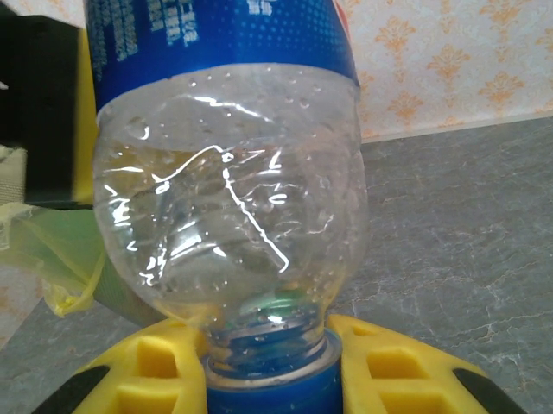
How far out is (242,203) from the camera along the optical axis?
0.238 feet

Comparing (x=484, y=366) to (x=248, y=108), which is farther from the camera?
(x=484, y=366)

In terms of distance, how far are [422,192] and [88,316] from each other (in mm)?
565

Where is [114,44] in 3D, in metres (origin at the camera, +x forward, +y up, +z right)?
(0.076, 0.036, -0.038)

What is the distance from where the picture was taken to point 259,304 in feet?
0.227

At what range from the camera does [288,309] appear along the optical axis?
0.228 feet

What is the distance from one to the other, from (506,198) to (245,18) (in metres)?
0.462

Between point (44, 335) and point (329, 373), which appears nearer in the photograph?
point (329, 373)

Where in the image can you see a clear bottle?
(229, 216)

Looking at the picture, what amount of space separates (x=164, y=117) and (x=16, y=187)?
38.6cm

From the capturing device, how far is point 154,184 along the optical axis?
75 millimetres

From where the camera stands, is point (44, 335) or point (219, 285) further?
point (44, 335)

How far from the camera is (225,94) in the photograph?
0.075 m

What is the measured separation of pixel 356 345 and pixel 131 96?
74mm

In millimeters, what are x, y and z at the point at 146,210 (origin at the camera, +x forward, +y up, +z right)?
(75, -1, -30)

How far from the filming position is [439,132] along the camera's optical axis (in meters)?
0.570

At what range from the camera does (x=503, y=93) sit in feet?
1.751

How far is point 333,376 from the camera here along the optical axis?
0.223ft
